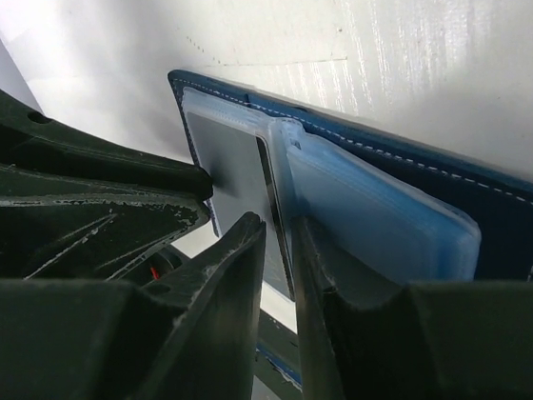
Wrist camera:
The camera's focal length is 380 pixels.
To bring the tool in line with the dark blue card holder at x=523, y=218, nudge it right.
